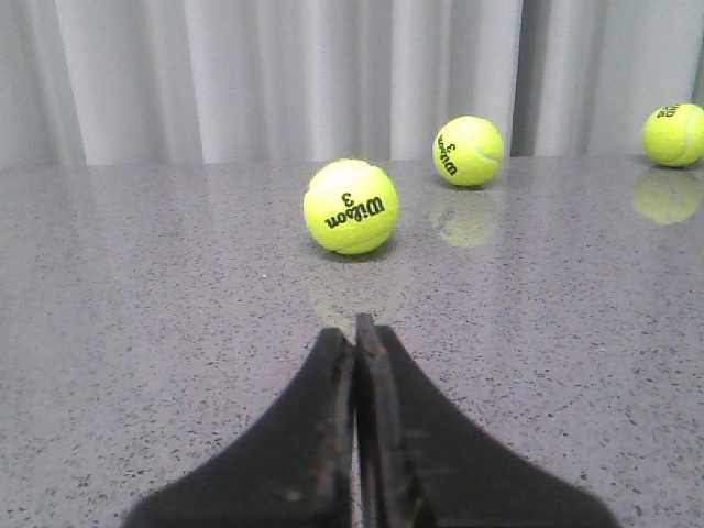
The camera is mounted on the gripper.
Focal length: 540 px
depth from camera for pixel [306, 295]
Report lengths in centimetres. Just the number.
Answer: 33.9
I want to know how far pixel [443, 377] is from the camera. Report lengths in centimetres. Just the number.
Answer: 25.6
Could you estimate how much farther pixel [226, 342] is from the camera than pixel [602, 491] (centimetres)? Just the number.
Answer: 9.8
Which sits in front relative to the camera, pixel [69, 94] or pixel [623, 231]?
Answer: pixel [623, 231]
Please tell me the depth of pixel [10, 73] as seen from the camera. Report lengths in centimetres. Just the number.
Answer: 63.8
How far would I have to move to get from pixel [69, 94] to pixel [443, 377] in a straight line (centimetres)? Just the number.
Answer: 58.6
